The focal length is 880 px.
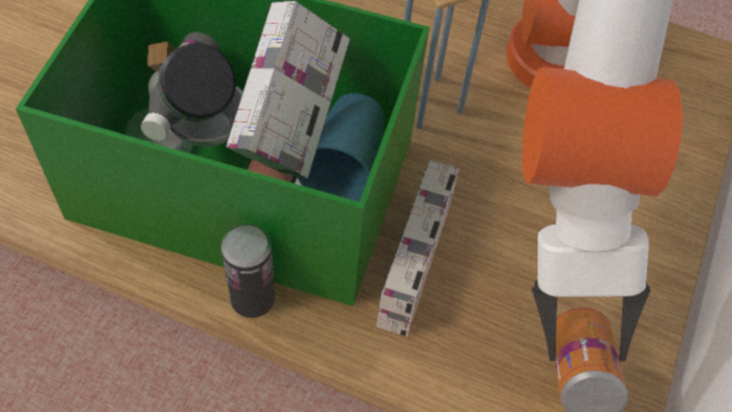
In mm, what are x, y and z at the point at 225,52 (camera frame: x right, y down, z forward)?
(-183, -200, 1143)

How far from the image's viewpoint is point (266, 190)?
0.89 meters

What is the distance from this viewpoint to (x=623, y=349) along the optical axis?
36.48 inches

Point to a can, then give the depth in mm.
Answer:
(196,82), 976 mm

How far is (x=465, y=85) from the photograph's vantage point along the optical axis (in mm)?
1171

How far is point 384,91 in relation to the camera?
111.2cm

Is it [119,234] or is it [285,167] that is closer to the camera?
[285,167]

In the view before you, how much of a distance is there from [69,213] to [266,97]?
0.34 metres

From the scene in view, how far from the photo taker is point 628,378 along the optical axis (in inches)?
40.34

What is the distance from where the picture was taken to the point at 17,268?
6.312ft

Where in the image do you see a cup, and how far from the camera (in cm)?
(351, 136), 98.6 cm

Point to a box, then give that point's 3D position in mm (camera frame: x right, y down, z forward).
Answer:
(417,249), at (58, 49, 1002)

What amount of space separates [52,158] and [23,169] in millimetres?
184

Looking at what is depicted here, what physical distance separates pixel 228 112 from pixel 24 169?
0.924ft

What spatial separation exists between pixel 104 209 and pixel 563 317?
545 mm

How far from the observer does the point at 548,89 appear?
0.78m

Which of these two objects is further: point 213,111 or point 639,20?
point 213,111

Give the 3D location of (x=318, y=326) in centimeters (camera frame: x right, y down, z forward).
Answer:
(-5.6, 14.2, 103.7)

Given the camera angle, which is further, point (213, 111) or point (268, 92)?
point (213, 111)

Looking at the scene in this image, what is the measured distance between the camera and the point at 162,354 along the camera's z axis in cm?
183.6
